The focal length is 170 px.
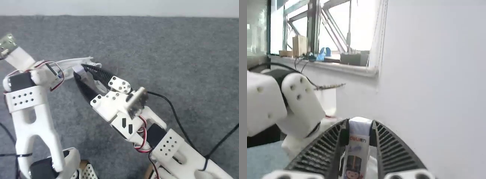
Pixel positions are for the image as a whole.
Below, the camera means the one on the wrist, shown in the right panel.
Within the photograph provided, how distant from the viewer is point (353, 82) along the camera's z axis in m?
0.726

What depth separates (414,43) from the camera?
504 millimetres

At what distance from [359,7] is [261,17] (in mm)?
1780

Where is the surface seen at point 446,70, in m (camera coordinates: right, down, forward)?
(0.198, -0.050, 0.435)

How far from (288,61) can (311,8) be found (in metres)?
0.478

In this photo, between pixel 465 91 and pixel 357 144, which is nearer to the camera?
pixel 357 144

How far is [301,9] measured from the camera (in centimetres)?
155.3

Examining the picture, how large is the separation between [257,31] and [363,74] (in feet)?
6.694

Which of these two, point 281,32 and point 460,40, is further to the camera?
point 281,32

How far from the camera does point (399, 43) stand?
1.789 feet

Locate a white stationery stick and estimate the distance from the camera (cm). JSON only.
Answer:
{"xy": [356, 149], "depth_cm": 11.8}

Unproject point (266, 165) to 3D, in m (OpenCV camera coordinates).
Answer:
(-0.273, 0.200, 0.441)

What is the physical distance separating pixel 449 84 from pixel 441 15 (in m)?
0.183

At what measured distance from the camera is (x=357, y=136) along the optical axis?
11.8 cm

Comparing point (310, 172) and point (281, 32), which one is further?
point (281, 32)

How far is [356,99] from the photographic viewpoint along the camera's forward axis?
0.713 meters

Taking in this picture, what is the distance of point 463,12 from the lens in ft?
1.339

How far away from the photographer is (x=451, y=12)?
0.429 m
